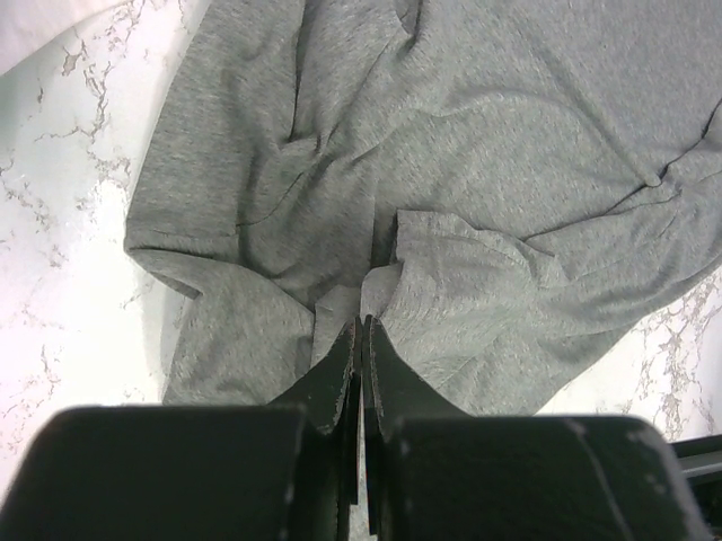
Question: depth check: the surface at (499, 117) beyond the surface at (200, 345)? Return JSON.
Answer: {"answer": true}

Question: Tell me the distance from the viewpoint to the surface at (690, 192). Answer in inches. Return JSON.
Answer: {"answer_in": 15.7}

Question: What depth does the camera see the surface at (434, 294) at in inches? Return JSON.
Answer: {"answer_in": 10.8}

